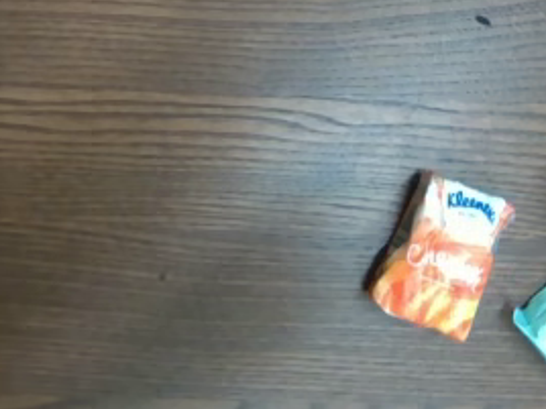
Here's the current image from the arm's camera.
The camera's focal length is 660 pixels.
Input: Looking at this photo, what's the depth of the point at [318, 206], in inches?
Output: roughly 14.0 inches
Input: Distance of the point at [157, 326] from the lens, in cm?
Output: roughly 35.8 centimeters
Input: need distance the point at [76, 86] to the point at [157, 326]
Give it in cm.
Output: roughly 13.5 centimeters
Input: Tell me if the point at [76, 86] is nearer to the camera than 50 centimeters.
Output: yep
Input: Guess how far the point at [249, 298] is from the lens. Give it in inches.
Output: roughly 14.1 inches
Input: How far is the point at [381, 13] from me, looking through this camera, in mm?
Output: roughly 350 millimeters
